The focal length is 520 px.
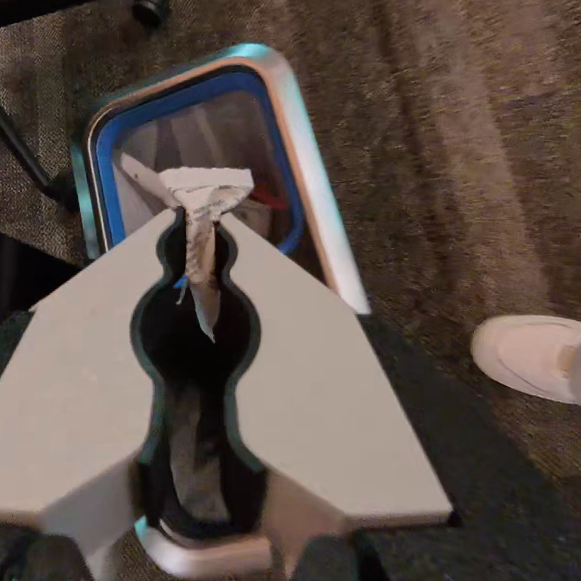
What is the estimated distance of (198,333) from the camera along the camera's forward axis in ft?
1.45

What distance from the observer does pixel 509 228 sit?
31.27 inches

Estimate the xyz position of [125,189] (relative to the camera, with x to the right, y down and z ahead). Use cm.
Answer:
(-16.7, -10.0, 49.4)

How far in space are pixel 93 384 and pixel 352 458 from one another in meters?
0.04

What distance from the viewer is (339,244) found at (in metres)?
0.42

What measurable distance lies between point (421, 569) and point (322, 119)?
2.791 ft

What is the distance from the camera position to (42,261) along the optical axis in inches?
16.52

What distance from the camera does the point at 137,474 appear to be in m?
0.07

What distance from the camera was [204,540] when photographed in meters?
0.40

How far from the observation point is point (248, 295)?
10.2cm

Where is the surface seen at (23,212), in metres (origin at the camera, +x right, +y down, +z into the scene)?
(-0.500, -0.144, 0.894)

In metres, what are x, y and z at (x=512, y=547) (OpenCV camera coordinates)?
(0.024, 0.030, 0.068)

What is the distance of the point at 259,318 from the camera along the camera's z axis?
0.316 ft

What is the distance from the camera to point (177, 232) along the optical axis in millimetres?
121
